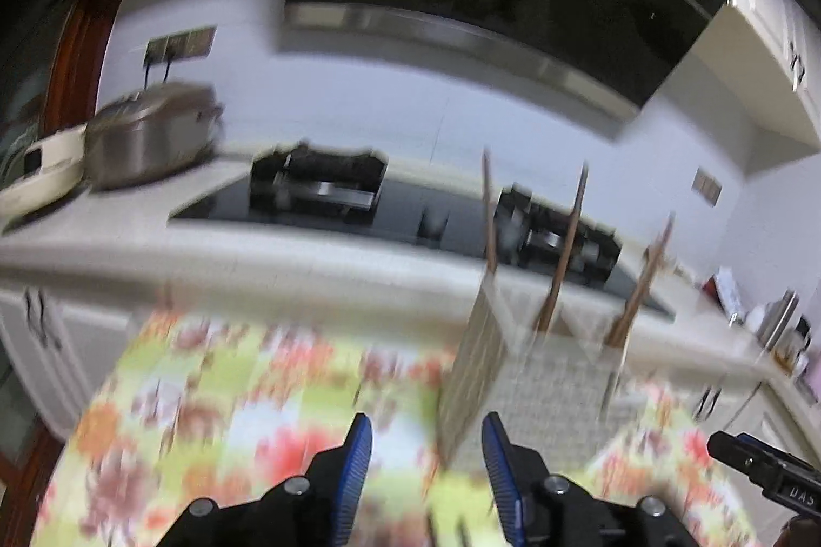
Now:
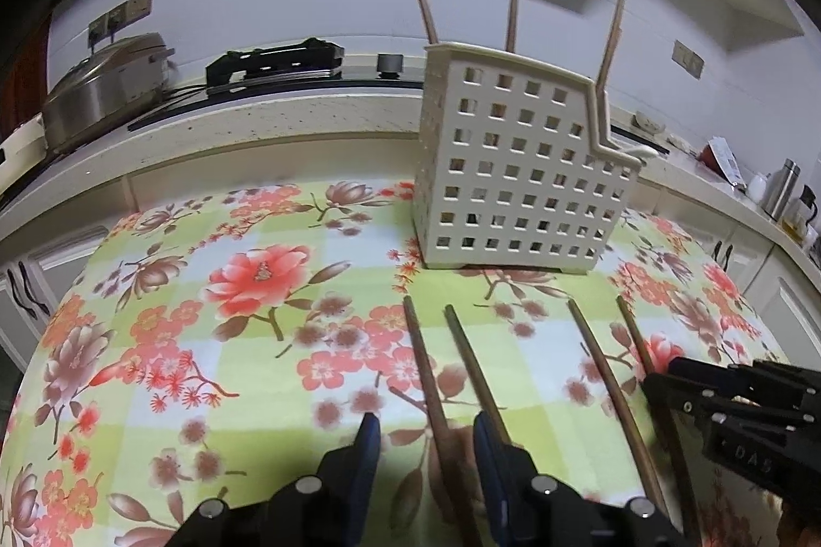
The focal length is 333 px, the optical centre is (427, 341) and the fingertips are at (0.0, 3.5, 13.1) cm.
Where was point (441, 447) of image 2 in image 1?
out of view
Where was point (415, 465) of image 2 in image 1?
out of view
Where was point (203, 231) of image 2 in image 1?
[244, 380]
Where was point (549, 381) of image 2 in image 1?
out of view
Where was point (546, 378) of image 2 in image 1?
out of view
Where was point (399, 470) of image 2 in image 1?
out of view
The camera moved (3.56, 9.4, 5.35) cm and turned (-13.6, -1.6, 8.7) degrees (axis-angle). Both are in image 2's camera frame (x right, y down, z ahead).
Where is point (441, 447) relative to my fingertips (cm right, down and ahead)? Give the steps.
Same point in image 1: out of view, so can't triangulate
Estimated depth ≈ 14.3 cm
Right of the camera = (x - centre x) × depth / focal length = (441 - 427) × 14.3 / 333 = 0.6 cm
Down from the camera = (y - centre y) × depth / focal length = (447 - 341) × 14.3 / 333 = 4.6 cm
From the fingertips = (right, down, depth) - fingertips = (0.6, 4.6, 14.3) - (0.0, 3.5, 13.1) = (0.6, 1.1, 1.2) cm
Between the fingers? maybe
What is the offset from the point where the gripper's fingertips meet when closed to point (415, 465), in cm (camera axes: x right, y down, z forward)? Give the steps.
Same point in image 1: out of view, so can't triangulate
Estimated depth ≈ 13.7 cm
Right of the camera ≈ -0.5 cm
Down from the camera ≈ 5.3 cm
From the fingertips = (right, down, depth) - fingertips = (-0.5, 5.3, 13.7) - (0.0, 3.5, 13.1) = (-0.5, 1.8, 0.6) cm
Between the fingers? no
